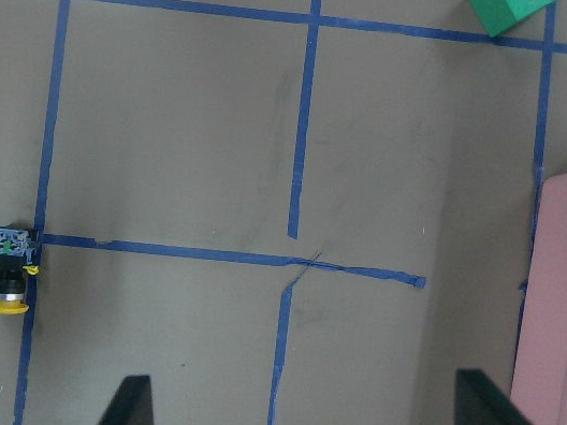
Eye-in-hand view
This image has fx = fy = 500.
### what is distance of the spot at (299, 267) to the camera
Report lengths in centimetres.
48.7 centimetres

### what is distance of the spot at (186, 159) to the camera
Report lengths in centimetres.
47.7 centimetres

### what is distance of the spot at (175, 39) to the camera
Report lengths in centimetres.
47.4 centimetres

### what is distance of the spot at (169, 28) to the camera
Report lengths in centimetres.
47.4 centimetres

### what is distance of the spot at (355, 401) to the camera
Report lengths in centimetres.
49.3 centimetres

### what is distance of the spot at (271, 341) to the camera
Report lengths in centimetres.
48.7 centimetres

